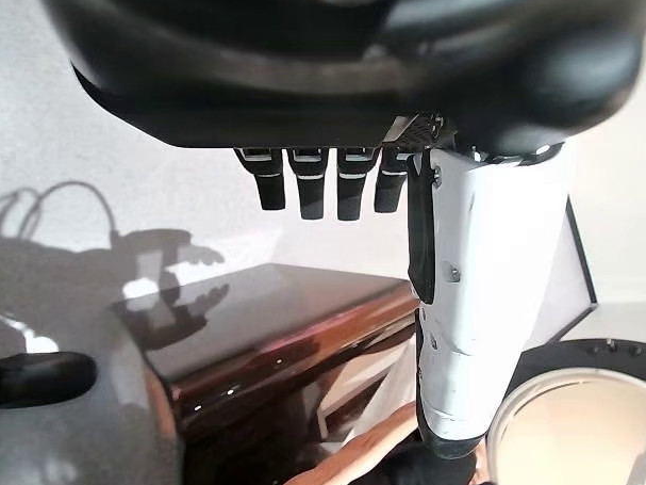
the spot at pixel column 577, row 281 distance from viewpoint (mm): 1394
the spot at pixel column 616, row 311 z-depth (mm): 1306
foreground pick, the spot at pixel column 164, row 165 vs the spot at pixel column 78, row 284: spot at pixel column 78, row 284
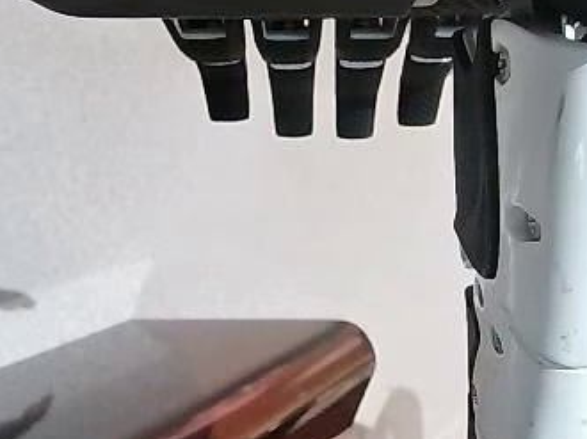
the spot at pixel column 168, row 247 distance from viewpoint (mm): 747
the spot at pixel column 351, row 359 z-depth (mm): 420
foreground pick, the spot at pixel column 313, row 372 vs the spot at pixel column 91, row 107: spot at pixel column 313, row 372
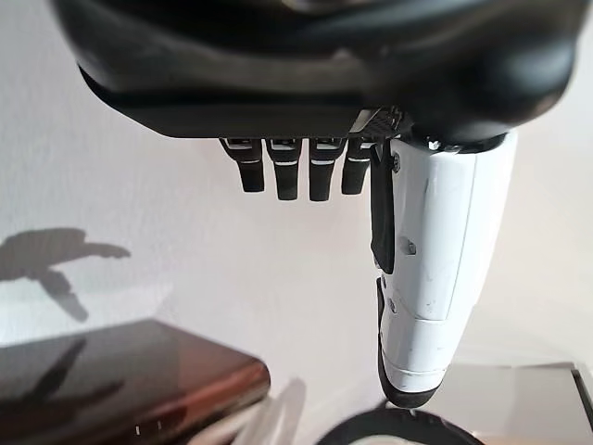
the spot at pixel column 204, row 260 distance from viewpoint (mm): 728
the spot at pixel column 267, row 200 z-depth (mm): 924
foreground pick, the spot at pixel column 526, row 223 vs the spot at pixel column 48, row 287: spot at pixel column 48, row 287
